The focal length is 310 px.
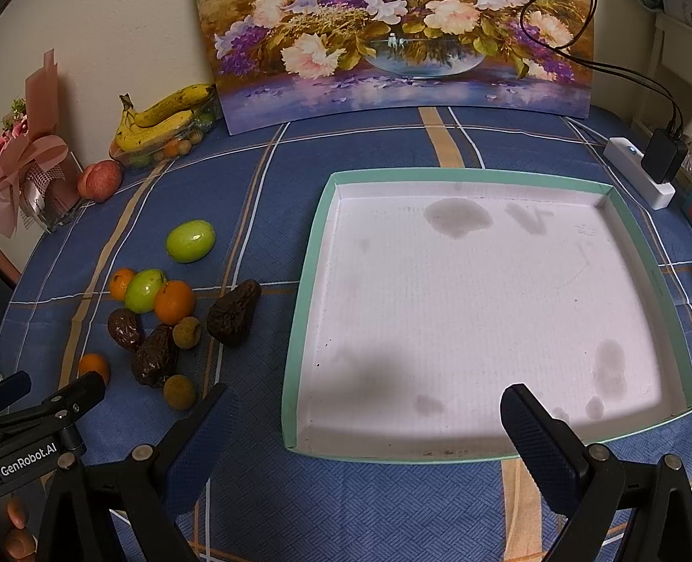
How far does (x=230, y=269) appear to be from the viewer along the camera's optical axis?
0.266m

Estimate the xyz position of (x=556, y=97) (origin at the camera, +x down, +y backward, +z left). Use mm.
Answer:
(-291, -334, -315)

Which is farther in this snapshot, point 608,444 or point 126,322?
point 126,322

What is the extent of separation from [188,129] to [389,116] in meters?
0.313

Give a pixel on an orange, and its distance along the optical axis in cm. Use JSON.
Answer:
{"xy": [173, 302], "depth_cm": 22.5}

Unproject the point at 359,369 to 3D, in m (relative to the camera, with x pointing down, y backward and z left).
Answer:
(0.057, -0.195, -0.008)

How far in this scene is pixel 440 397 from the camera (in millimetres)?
175

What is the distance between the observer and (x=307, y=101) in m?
0.395

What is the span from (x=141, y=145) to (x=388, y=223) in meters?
0.434

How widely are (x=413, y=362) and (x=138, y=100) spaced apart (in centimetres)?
65.3

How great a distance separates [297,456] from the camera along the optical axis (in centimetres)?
16.9

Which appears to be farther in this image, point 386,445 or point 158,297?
point 158,297

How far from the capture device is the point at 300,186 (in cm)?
31.2

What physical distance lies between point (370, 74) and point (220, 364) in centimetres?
39.9

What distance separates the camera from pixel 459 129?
1.096 feet

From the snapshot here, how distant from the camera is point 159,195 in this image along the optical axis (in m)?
0.371

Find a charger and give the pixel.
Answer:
(664, 155)

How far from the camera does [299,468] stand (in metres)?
0.165
